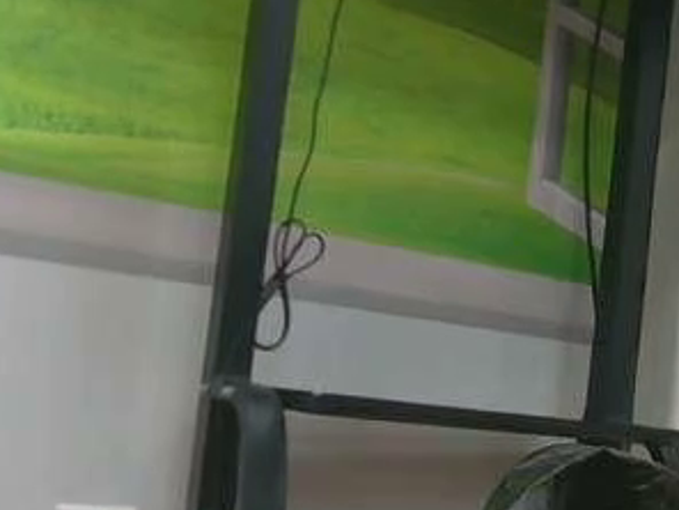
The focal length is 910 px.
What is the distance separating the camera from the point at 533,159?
4.164ft

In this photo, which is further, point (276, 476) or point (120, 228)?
point (120, 228)

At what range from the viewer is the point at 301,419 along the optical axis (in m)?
1.10

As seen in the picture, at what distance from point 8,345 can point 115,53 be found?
13.30 inches

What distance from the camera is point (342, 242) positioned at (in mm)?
1145

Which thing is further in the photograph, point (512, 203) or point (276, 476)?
point (512, 203)

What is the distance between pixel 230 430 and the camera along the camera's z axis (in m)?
0.92

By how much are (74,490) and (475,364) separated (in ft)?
1.74

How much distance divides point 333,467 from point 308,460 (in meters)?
0.04

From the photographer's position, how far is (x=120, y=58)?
105.8 cm

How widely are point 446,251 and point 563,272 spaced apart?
0.20 m

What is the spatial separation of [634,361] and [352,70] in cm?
52.8

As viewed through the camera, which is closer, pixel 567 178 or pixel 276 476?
pixel 276 476

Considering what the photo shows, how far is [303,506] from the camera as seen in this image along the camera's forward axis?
3.569 feet

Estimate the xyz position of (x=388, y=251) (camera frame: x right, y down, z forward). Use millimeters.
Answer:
(65, -3, 1168)

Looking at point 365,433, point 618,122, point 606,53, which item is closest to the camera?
point 365,433

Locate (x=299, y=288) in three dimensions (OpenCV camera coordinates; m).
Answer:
(-0.047, 0.042, 1.117)

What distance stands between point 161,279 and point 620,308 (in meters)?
0.58

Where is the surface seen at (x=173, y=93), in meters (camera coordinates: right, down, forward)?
(-0.184, -0.179, 1.077)

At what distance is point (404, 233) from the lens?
3.874 feet

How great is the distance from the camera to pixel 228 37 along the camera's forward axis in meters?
1.11

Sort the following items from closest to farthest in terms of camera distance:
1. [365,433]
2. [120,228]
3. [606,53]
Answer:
[120,228], [365,433], [606,53]

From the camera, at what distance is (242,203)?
949 millimetres
